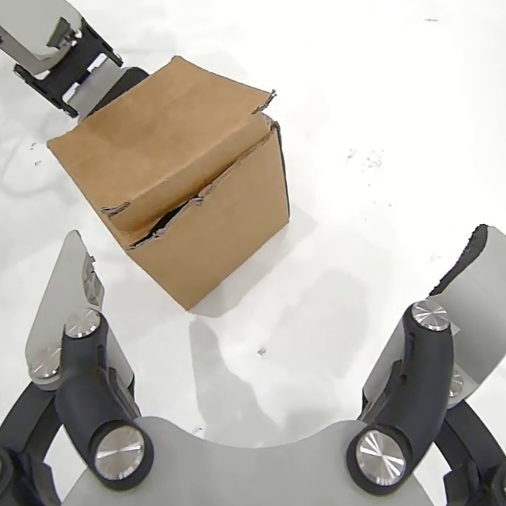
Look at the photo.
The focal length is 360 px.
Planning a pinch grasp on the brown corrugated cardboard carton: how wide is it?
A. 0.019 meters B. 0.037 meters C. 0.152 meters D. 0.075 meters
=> D
